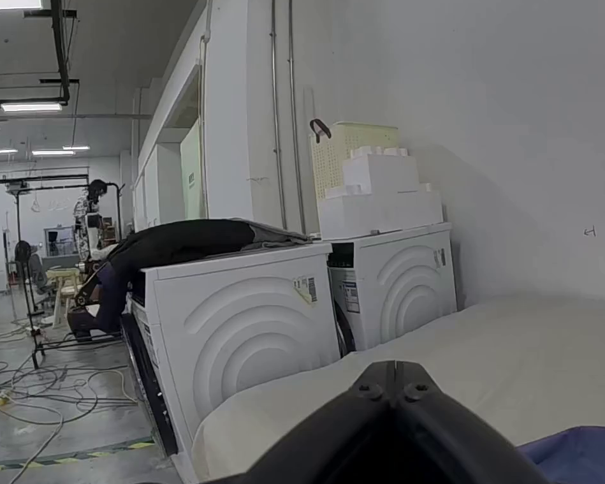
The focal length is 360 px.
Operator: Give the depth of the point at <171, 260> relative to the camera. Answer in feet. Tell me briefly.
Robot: 3.2 ft or so.
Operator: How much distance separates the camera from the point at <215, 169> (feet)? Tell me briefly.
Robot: About 8.2 ft from the camera.
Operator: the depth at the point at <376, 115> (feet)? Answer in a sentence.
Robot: It's about 6.5 ft away.
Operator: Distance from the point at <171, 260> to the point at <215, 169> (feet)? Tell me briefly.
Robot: Roughly 5.3 ft.
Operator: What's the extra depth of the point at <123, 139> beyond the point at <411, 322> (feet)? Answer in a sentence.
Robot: The gap is 17.7 ft.
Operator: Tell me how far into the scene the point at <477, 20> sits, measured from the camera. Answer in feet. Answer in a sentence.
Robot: It's about 4.3 ft away.
